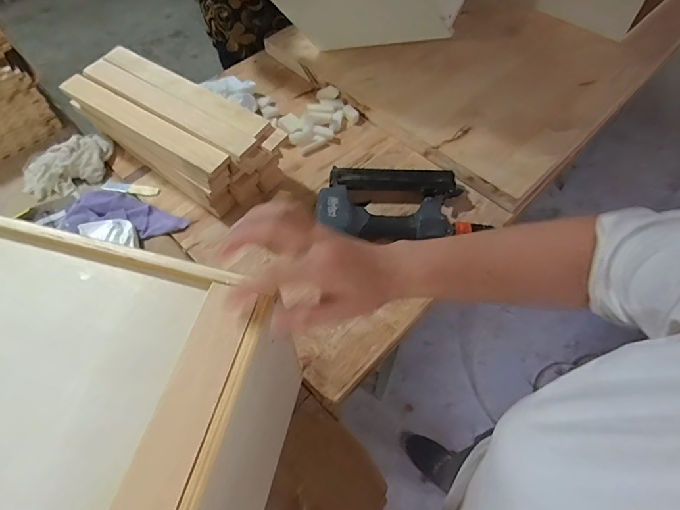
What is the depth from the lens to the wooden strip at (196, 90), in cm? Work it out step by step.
Opposite edges: (110, 50), (268, 133)
Real span across the view ~ 29.9 cm
Span in the image = sqrt((268 - 110)**2 + (133 - 50)**2) = 178 px
Focal length ~ 430 px
Depth = focal length * real span / span in the image = 430 * 29.9 / 178 = 72.2 cm
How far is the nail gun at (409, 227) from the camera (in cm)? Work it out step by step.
Opposite edges: (321, 223), (493, 227)
Real span across the view ~ 27.7 cm
Span in the image = sqrt((493 - 321)**2 + (227 - 223)**2) = 172 px
Depth = focal length * real span / span in the image = 430 * 27.7 / 172 = 69.2 cm
